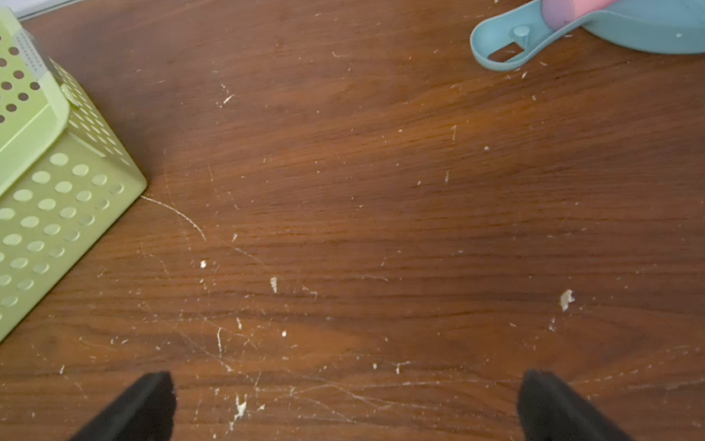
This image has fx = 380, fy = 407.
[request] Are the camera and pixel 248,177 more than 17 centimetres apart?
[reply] yes
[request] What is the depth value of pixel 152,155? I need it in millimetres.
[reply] 314 millimetres
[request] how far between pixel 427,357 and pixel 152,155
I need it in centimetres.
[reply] 26.6 centimetres
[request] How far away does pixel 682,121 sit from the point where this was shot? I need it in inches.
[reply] 8.7 inches
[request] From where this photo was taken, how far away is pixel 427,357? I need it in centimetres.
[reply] 21.2 centimetres
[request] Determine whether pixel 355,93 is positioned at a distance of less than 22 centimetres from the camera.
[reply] no
